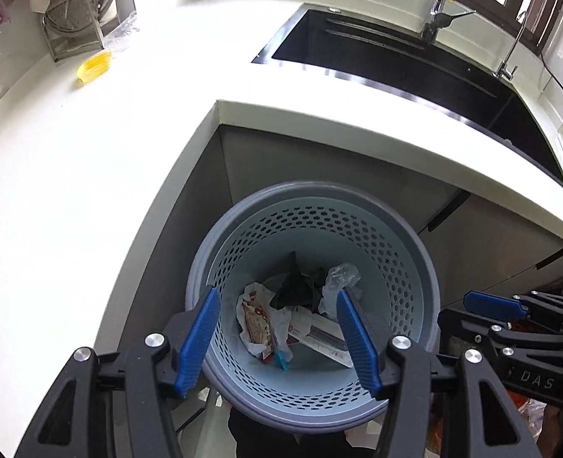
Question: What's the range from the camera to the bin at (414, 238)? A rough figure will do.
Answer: About 26 cm.

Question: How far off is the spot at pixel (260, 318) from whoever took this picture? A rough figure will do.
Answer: About 41 cm.

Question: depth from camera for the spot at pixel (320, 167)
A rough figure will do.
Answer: About 34 cm.

